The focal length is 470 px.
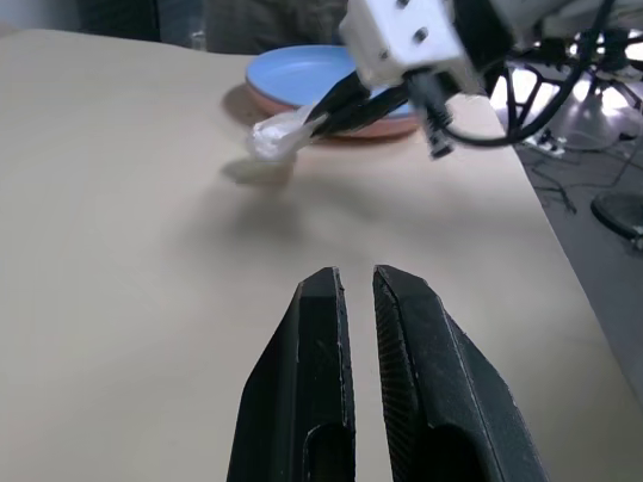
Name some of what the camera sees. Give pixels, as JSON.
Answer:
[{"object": "pink plate", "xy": [382, 128]}]

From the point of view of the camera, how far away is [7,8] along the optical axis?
842 mm

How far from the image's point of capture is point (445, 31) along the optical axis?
0.806 feet

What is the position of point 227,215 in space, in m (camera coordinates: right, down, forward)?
(-0.062, -0.017, 0.307)

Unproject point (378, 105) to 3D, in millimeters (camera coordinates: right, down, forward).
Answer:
(34, -81, 283)

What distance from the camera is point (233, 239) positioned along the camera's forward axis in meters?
0.29

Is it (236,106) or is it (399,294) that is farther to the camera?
(236,106)

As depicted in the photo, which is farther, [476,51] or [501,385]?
[476,51]

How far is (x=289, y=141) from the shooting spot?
0.33 m

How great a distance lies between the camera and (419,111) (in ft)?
0.81

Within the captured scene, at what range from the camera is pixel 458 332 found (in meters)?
0.07

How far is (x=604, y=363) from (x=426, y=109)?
15.6 centimetres

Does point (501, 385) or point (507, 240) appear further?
point (507, 240)

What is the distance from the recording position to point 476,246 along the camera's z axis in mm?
304

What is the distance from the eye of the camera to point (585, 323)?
0.841ft

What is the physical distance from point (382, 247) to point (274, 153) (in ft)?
0.36

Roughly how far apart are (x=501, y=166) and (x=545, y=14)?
168mm

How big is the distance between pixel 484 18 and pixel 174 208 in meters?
0.22
